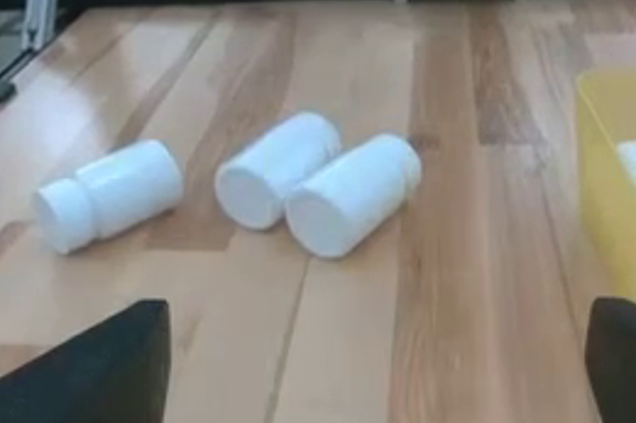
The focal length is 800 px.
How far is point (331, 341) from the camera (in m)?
0.343
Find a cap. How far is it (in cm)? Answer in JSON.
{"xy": [67, 213], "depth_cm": 39.5}
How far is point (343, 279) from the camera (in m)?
0.380
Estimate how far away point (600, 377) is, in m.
0.102
